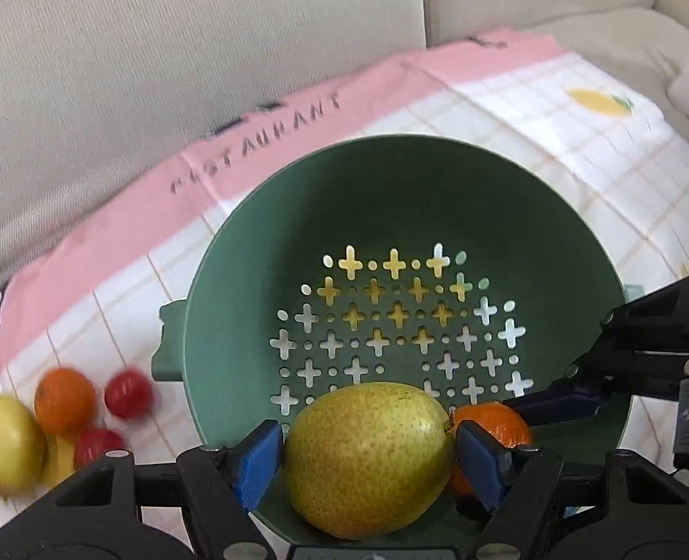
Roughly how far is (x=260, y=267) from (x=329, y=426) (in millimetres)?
91

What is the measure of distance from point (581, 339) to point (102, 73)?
396 mm

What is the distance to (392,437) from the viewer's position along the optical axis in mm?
128

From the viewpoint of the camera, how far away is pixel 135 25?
0.288 m

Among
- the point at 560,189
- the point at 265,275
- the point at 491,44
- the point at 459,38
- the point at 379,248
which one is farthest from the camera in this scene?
the point at 459,38

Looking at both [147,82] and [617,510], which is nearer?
[617,510]

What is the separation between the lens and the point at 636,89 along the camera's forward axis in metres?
0.396

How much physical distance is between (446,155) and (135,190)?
260 millimetres

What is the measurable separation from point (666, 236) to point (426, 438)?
0.924ft

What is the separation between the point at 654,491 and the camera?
2.61 inches

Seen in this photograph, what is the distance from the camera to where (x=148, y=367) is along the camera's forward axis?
0.245 m

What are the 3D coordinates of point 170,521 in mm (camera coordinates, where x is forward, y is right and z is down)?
(185, -93, 122)

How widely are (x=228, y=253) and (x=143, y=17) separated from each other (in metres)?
0.270

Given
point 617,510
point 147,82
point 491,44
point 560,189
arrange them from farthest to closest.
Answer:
1. point 491,44
2. point 147,82
3. point 560,189
4. point 617,510

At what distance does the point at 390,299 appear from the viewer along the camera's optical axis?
226 mm

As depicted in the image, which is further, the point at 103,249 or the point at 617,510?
the point at 103,249

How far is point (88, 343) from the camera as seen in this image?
256 millimetres

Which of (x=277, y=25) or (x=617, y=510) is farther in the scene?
(x=277, y=25)

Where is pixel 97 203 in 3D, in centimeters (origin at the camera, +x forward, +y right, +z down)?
(34.8, -22.8, -7.6)

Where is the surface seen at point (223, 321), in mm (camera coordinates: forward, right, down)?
(180, -52, 17)

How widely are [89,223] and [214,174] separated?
0.117 m

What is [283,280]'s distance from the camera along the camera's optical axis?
212mm

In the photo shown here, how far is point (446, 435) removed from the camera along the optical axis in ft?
0.447
